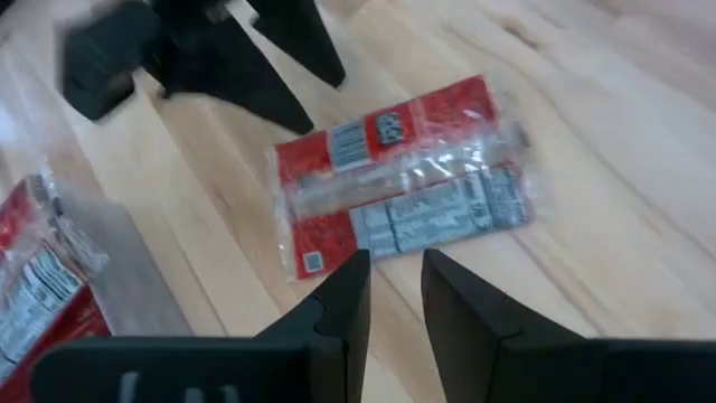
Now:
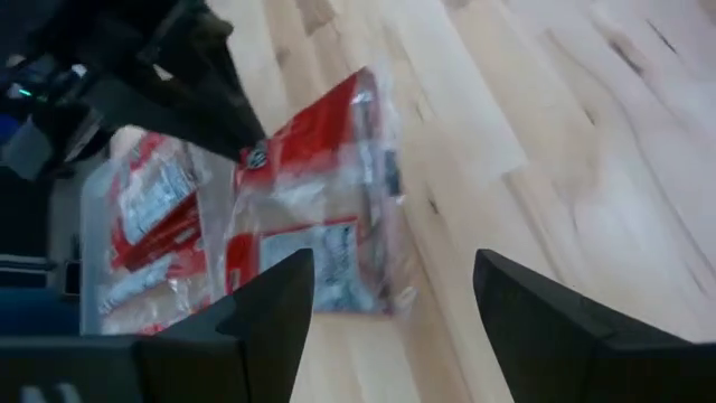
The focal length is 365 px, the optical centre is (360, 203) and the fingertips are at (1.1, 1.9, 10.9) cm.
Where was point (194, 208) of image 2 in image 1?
[88, 306]
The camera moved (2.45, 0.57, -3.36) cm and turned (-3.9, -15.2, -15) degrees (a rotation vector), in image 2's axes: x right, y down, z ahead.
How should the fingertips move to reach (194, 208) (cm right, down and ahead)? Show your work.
Same point in image 1: (88, 306)
Lens distortion: small, but the point shifts too little to triangulate reliably
Depth by eye ≈ 32.1 cm
Right of the camera = (x − centre x) × depth ÷ focal length = (194 − 360) × 32.1 ÷ 365 = -14.6 cm
Down from the camera = (y − centre y) × depth ÷ focal length = (208 − 203) × 32.1 ÷ 365 = 0.4 cm
From the fingertips = (right, down, depth) − fingertips = (-14.6, 0.4, 32.1) − (1.1, 1.9, 10.9) = (-15.7, -1.5, 21.2) cm
If I closed now, would that point be between the fingertips? no
